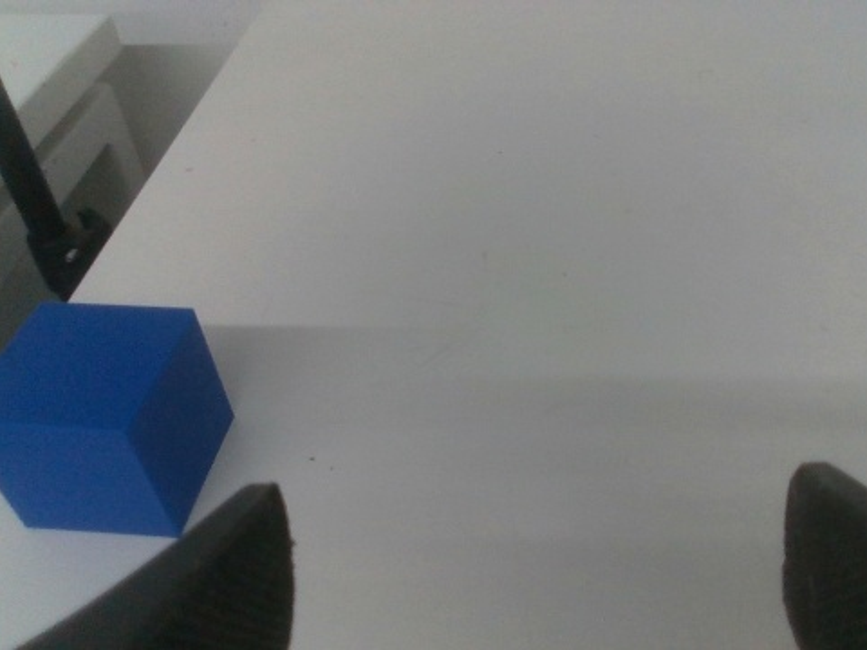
Under the rule 'ignore the blue cube at [94, 416] unless it is the farther of it and the dark pole at [67, 244] from the lens', is the blue cube at [94, 416] ignored?
A) yes
B) no
A)
Is the strip of image to the left of the blue cube at [94, 416] narrower than the strip to its right?
A) no
B) yes
B)
On a round trip from its current spot to the dark pole at [67, 244] and back, does the gripper's return leg head left in the camera view?
A) yes
B) no
B)
Is the left half of the image free of the dark pole at [67, 244]?
A) no
B) yes
A)
Turn the image upside down: which of the dark pole at [67, 244] or the blue cube at [94, 416] would now appear lower?
A) the dark pole
B) the blue cube
A)
